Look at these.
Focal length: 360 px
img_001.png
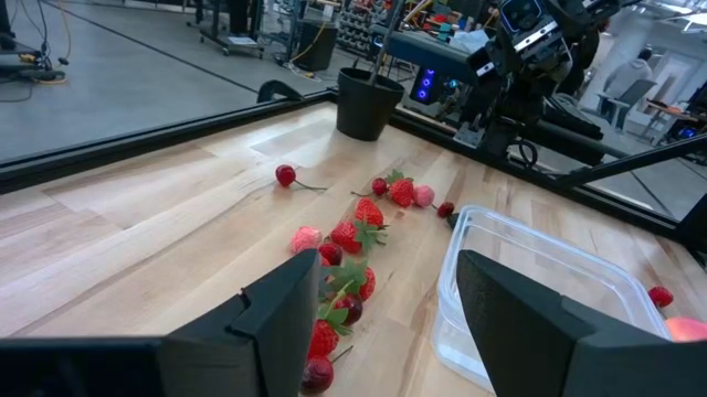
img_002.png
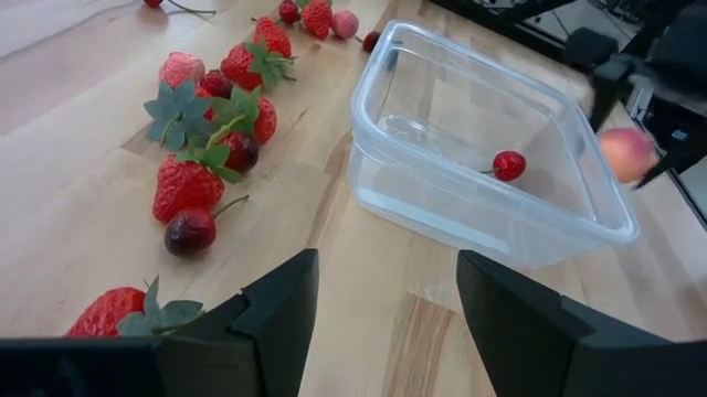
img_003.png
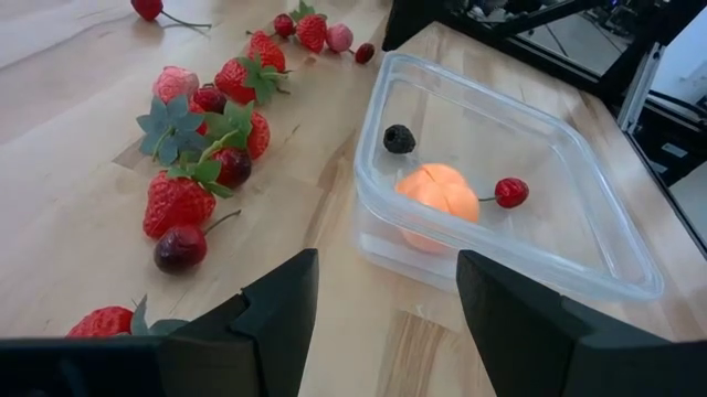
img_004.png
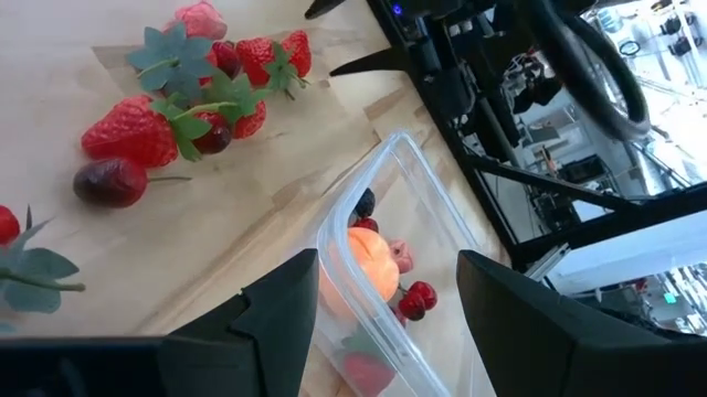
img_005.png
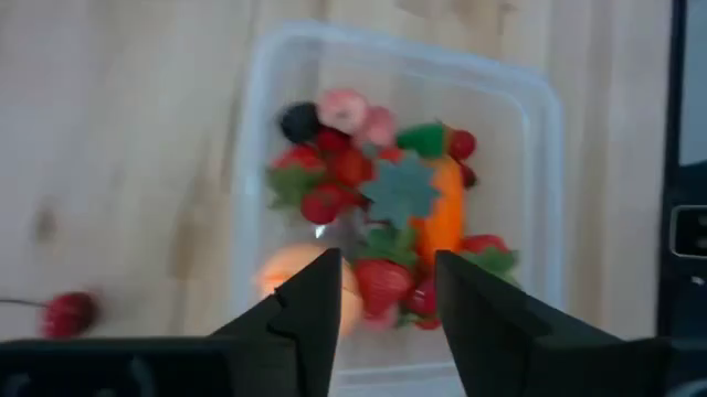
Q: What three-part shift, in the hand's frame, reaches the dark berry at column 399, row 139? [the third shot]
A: About 0.9in to the right, 0.3in up and 7.3in forward.
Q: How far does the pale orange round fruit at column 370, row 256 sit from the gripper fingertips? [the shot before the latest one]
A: The pale orange round fruit at column 370, row 256 is 4.2in away.
